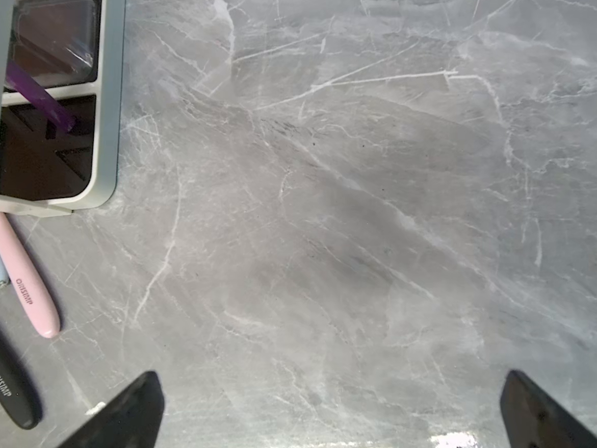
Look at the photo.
> The black toothbrush near (7, 378): nearer than 50 cm to the end effector's fingertips? (Y/N)
Y
> Does the end effector have to travel left to line up with the pink toothbrush near (31, 289)? (Y/N)
Y
> By how much should the gripper move forward to bring its tips level with the pink toothbrush near (31, 289)? Report lengths in cm.
The approach depth from the fingertips to the pink toothbrush near (31, 289) is about 10.5 cm.
